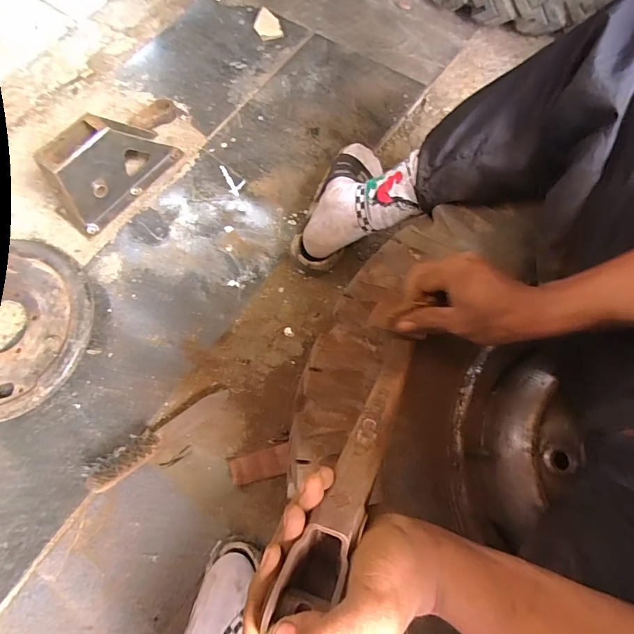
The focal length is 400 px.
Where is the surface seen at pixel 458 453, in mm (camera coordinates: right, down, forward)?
(156, 150, 443)

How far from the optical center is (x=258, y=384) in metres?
0.64

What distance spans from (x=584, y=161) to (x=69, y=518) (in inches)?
30.28

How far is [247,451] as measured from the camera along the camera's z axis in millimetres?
602

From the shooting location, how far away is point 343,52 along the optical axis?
2.787 ft

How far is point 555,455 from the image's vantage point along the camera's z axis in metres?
0.46

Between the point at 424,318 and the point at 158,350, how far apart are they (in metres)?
0.44

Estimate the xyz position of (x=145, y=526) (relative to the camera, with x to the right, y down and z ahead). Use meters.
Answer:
(-0.241, 0.294, 0.566)

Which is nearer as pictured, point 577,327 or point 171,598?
point 577,327

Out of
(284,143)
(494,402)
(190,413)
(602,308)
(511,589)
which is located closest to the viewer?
(511,589)

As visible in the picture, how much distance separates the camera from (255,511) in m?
0.57

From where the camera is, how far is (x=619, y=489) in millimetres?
343

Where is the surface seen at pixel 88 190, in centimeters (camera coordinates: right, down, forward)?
(-37.8, -21.0, 66.7)

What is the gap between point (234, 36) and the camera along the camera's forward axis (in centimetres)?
85.9

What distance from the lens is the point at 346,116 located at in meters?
0.79

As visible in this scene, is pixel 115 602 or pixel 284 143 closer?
pixel 115 602

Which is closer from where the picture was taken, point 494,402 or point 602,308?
point 602,308

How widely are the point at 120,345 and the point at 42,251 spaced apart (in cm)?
20.4

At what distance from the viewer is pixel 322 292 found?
2.256 feet

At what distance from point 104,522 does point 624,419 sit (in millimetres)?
635

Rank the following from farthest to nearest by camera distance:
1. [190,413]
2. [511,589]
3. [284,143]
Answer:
[284,143] > [190,413] > [511,589]

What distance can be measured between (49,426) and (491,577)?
24.64 inches

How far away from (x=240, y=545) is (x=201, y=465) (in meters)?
0.13
